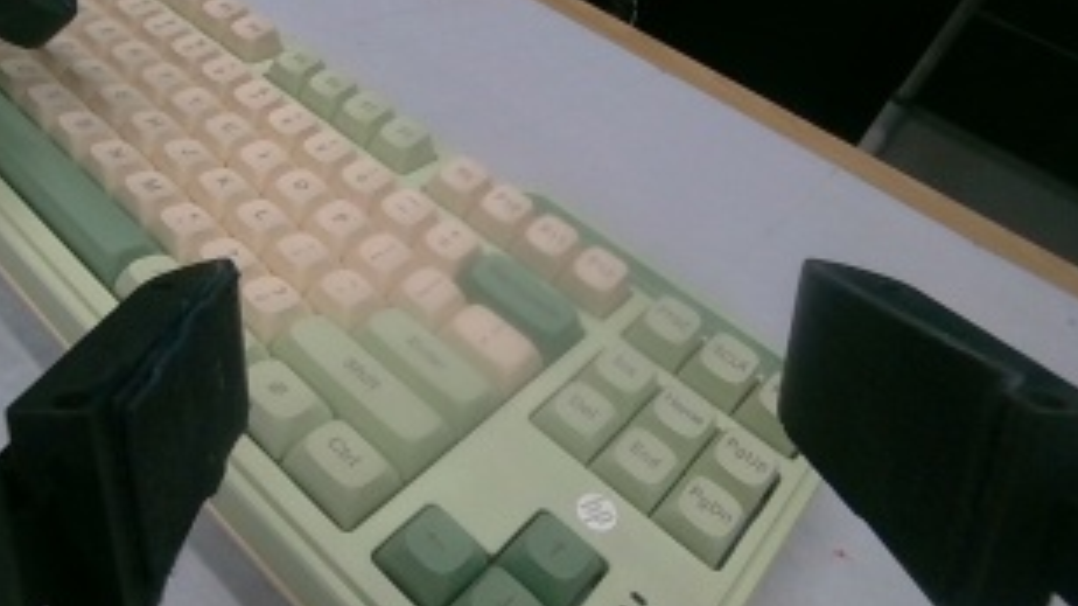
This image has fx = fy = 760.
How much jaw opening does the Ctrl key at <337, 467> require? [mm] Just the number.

22

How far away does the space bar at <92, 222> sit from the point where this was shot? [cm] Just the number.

20.9

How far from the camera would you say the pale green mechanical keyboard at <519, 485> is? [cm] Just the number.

18.3

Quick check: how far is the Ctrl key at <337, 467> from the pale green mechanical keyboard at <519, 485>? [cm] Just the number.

4.5

